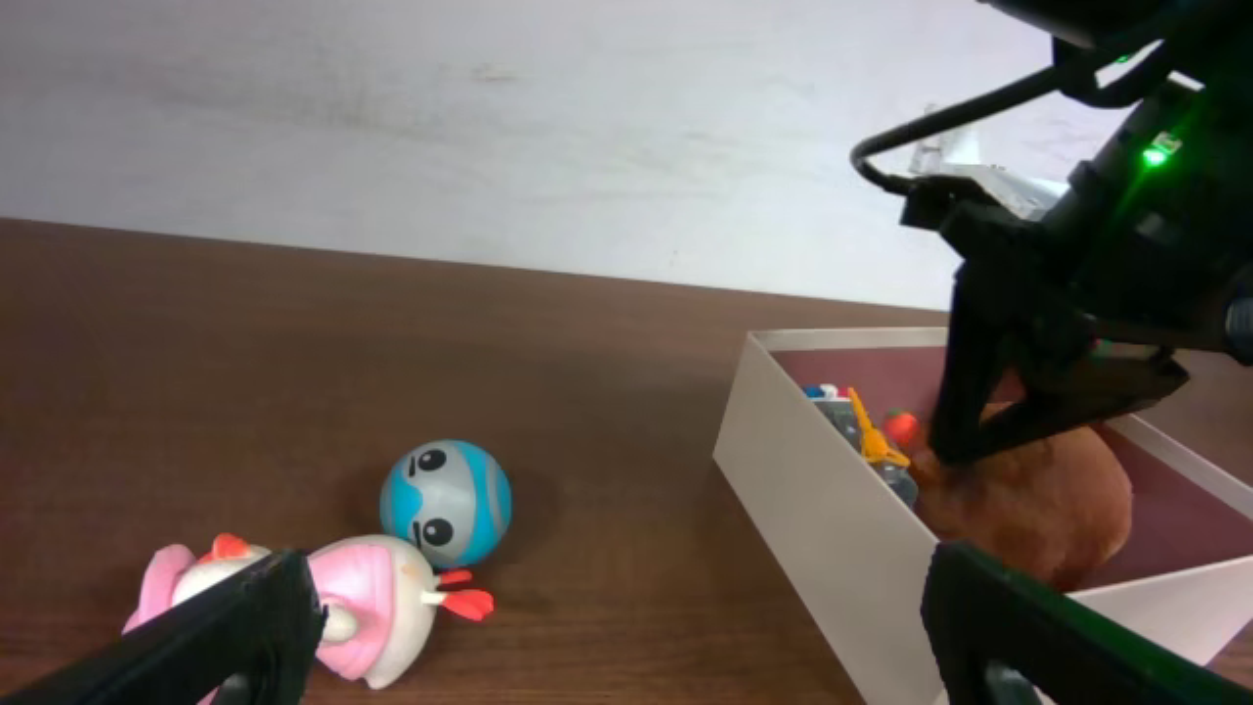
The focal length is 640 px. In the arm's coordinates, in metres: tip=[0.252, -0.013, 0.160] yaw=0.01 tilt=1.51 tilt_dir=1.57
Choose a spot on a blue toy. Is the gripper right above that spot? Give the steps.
Blue toy: at (445, 506)
Going straight down, the gripper lands: below the image
Error right in the image ≈ -0.059 m
Error up in the image ≈ 0.137 m
Image right, in the arm's axes = (cos(yaw), sin(yaw)) = (cos(0.01), sin(0.01)) = (1.000, 0.010)
Image up, in the arm's axes = (-sin(yaw), cos(yaw)) = (-0.010, 1.000)
Move = error right × image right + error up × image up = -0.059 × (1.000, 0.010) + 0.137 × (-0.010, 1.000) = (-0.060, 0.136) m
Goal = tip + move = (0.252, -0.013) + (-0.060, 0.136) = (0.192, 0.123) m
Distance to move = √((-0.060)² + 0.136²) = 0.149 m
Lined up (within 0.02 m)? 0.149 ≥ 0.02, so no
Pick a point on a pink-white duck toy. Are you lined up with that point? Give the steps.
Pink-white duck toy: at (376, 580)
Going straight down, the gripper lands: below the image
Error right in the image ≈ -0.073 m
Error up in the image ≈ 0.096 m
Image right, in the arm's axes = (cos(yaw), sin(yaw)) = (cos(0.01), sin(0.01)) = (1.000, 0.010)
Image up, in the arm's axes = (-sin(yaw), cos(yaw)) = (-0.010, 1.000)
Move = error right × image right + error up × image up = -0.073 × (1.000, 0.010) + 0.096 × (-0.010, 1.000) = (-0.074, 0.095) m
Goal = tip + move = (0.252, -0.013) + (-0.074, 0.095) = (0.178, 0.082) m
Distance to move = √((-0.074)² + 0.095²) = 0.120 m
Lined up (within 0.02 m)? 0.120 ≥ 0.02, so no
